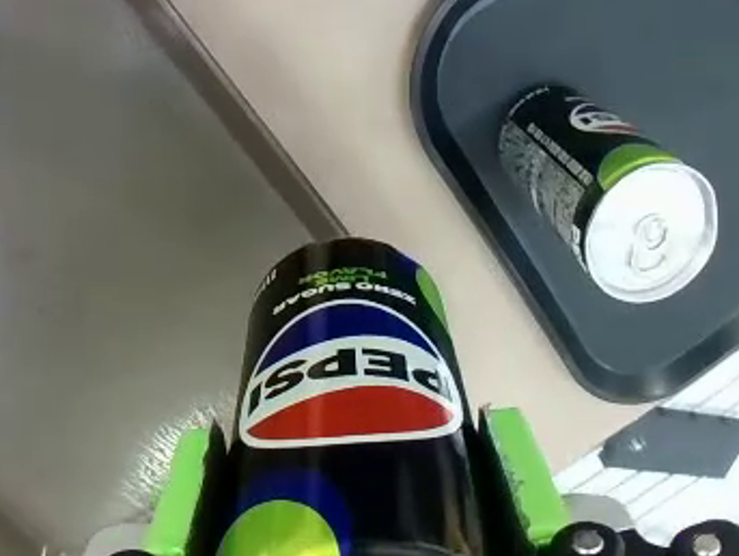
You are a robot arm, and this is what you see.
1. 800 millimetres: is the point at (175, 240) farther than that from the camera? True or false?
False.
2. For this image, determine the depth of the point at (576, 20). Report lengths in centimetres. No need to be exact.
34 centimetres.
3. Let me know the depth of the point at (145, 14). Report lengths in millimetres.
306 millimetres.
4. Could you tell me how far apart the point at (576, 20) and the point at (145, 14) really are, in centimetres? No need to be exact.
19 centimetres.
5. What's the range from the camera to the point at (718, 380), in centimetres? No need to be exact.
65 centimetres.
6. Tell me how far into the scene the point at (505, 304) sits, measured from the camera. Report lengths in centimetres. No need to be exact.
40 centimetres.
